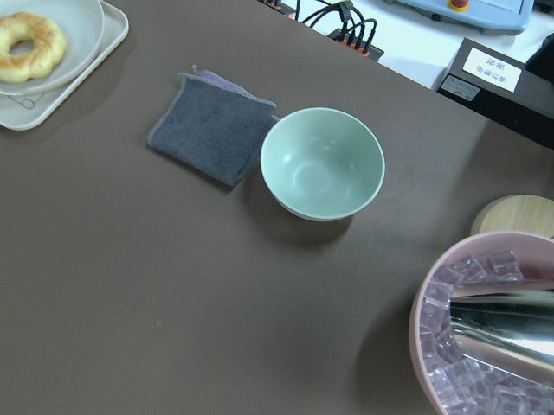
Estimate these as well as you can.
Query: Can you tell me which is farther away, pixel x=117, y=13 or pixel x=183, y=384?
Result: pixel x=117, y=13
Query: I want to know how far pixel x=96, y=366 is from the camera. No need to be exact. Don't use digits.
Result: forty centimetres
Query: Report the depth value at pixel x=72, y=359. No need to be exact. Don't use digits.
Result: forty centimetres
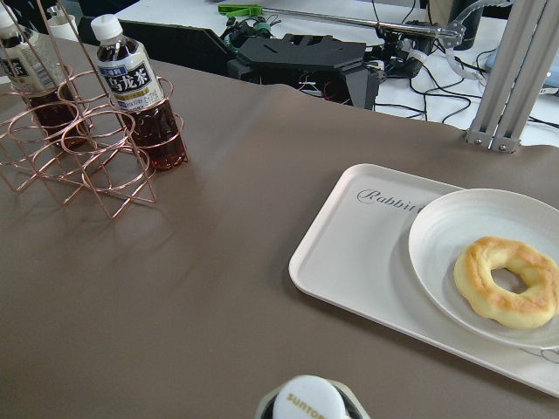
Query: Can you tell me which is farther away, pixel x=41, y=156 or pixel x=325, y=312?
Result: pixel x=41, y=156
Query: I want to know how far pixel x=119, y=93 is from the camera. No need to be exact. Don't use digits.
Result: forty-nine centimetres
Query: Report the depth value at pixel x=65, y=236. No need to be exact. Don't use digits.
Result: fifty-three centimetres
